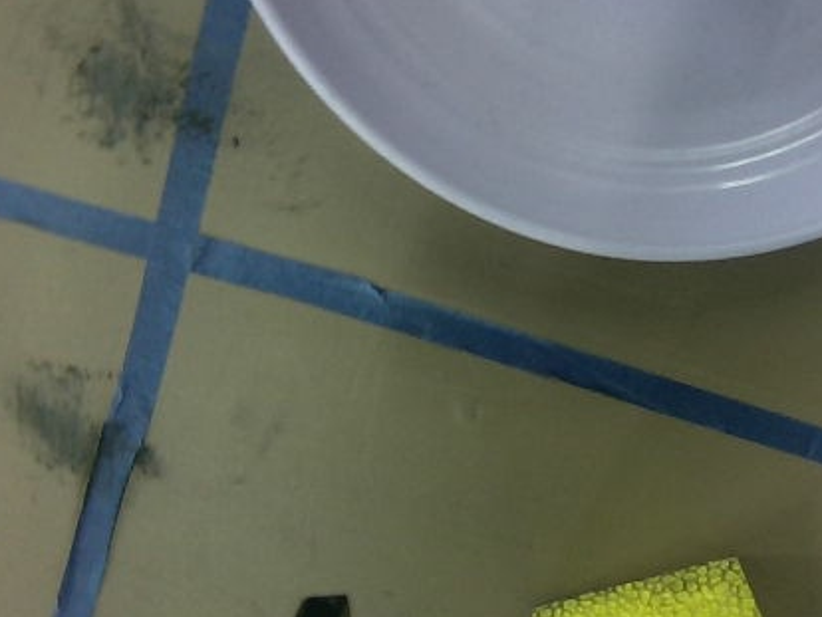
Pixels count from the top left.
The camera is 22 cm above the tabletop.
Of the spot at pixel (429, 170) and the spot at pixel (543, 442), the spot at pixel (429, 170) is higher.
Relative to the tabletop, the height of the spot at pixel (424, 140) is 2 cm.
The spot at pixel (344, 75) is 2 cm above the tabletop.
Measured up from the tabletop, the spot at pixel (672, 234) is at 2 cm.
